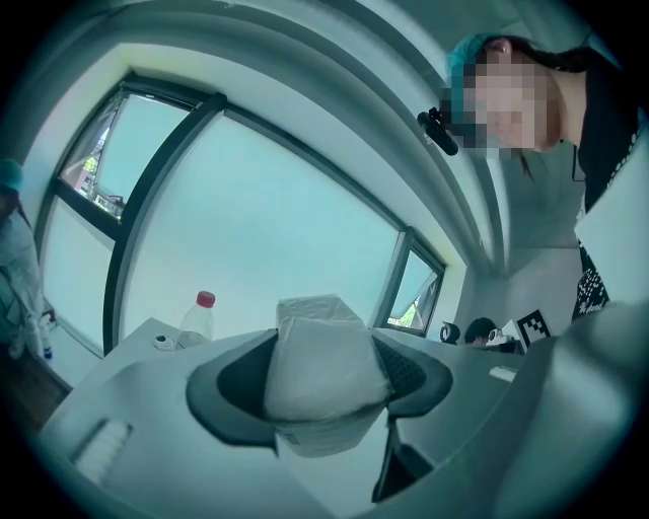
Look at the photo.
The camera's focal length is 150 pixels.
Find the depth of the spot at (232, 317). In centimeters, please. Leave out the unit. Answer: 71.7
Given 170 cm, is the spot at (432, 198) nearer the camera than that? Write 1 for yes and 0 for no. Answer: 1
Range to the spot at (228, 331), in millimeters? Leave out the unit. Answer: 705
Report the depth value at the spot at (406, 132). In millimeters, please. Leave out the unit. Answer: 665
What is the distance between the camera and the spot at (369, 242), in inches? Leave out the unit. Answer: 44.4
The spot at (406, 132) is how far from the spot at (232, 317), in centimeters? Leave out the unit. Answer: 140.8
